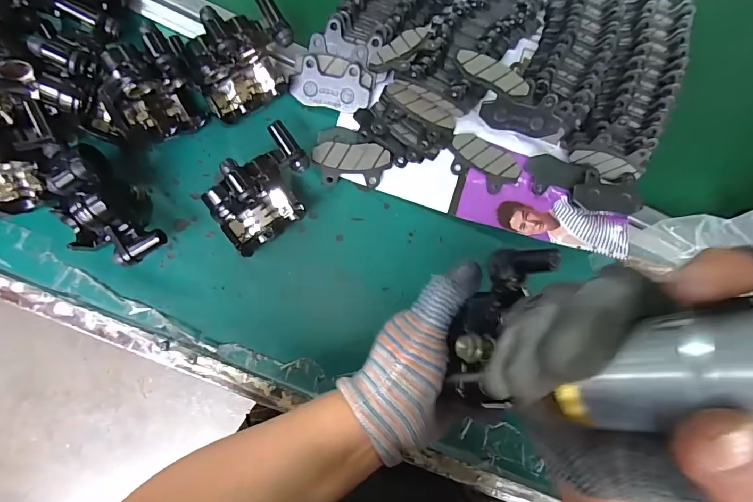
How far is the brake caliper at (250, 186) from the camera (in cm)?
32.9
